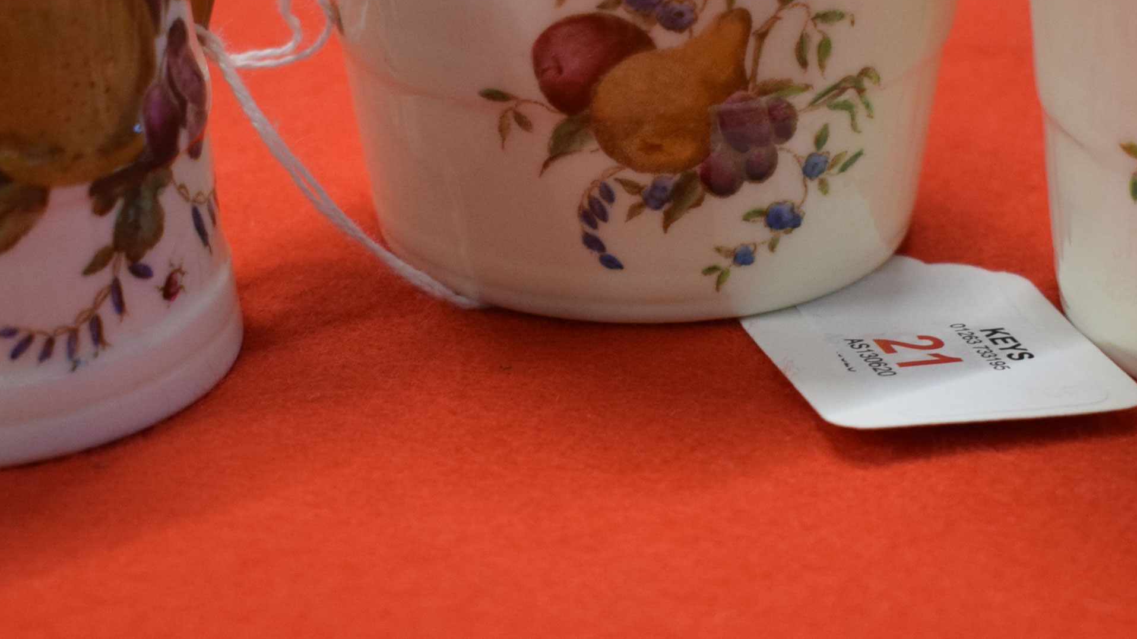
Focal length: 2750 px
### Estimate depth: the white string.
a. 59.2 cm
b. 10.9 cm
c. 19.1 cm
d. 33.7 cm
d

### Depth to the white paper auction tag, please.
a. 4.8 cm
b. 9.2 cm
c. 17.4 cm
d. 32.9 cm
d

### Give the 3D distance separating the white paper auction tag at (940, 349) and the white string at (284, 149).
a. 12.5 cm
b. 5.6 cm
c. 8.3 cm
c

